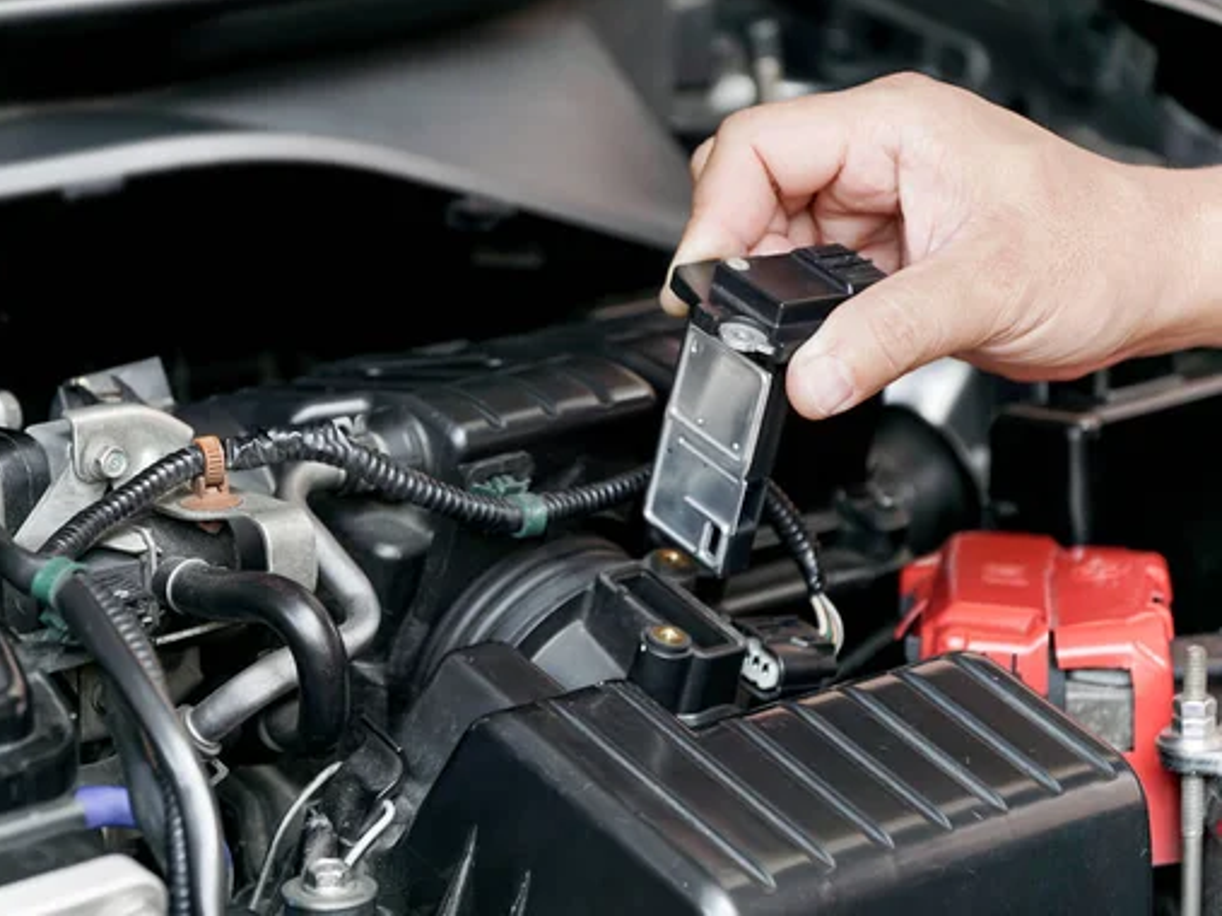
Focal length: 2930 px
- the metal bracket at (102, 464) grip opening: 4.8 cm
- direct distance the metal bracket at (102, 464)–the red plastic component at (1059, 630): 33.5 cm
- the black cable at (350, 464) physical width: 1.1 cm
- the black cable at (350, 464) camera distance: 93.5 cm
